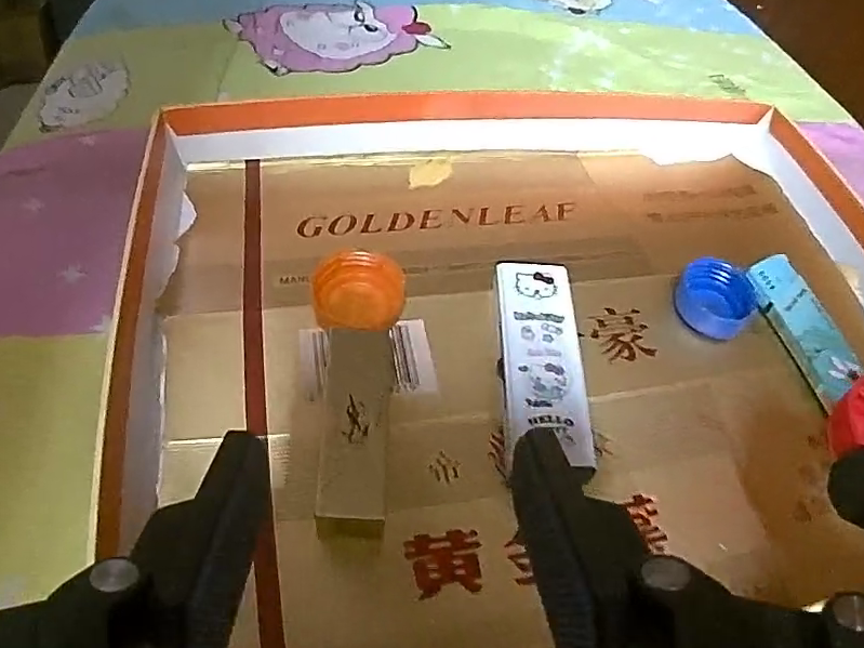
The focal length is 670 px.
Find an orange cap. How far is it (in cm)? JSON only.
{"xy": [357, 288], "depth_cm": 21.2}
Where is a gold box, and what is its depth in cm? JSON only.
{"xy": [355, 445], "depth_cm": 17.0}
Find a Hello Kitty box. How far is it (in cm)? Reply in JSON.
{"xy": [541, 358], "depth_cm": 19.8}
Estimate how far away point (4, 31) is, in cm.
144.4
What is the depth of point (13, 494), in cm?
16.6
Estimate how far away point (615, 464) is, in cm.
18.8
